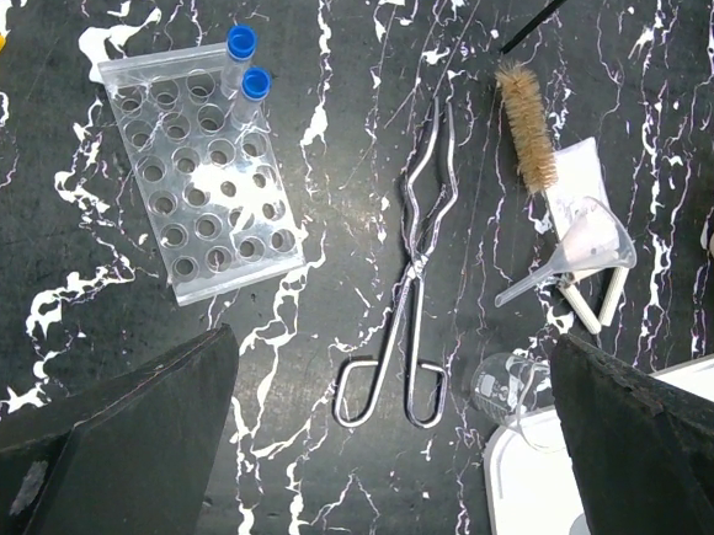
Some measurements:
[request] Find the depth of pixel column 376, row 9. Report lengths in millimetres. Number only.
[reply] 359
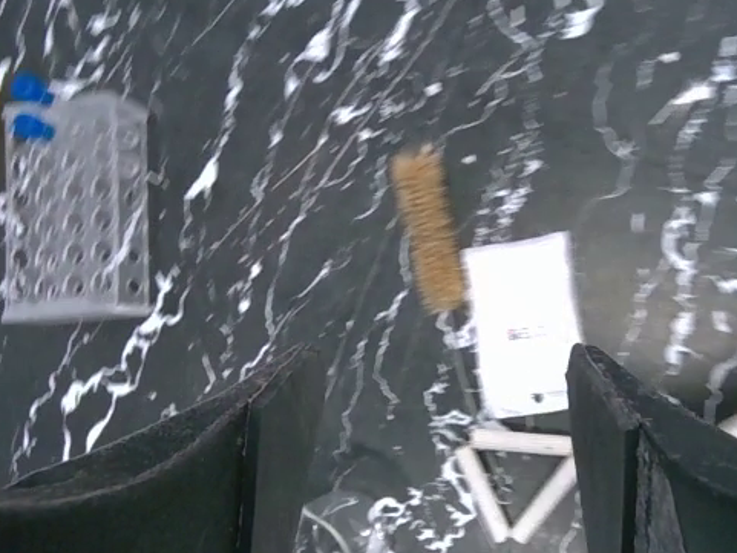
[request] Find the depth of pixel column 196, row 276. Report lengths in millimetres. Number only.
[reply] 435
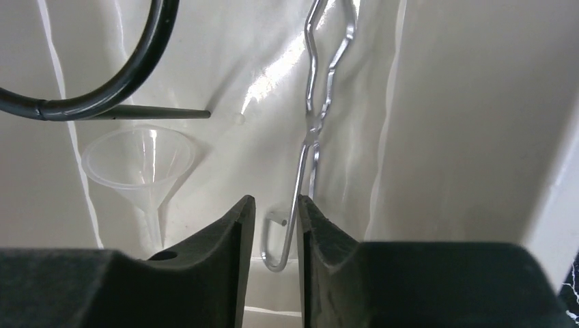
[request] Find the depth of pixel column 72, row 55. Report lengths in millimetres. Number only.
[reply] 166
